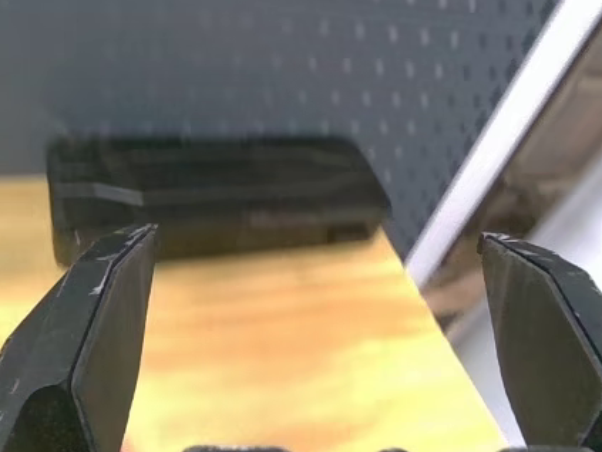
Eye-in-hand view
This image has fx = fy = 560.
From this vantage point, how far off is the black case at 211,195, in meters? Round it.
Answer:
0.31 meters
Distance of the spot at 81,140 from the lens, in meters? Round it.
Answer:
0.32 meters
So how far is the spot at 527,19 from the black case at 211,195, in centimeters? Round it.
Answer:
25 centimeters
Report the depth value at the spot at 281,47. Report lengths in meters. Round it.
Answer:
0.34 meters
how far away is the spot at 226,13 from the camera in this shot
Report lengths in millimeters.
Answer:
306 millimeters
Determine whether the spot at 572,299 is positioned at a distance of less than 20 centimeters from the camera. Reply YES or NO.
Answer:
YES
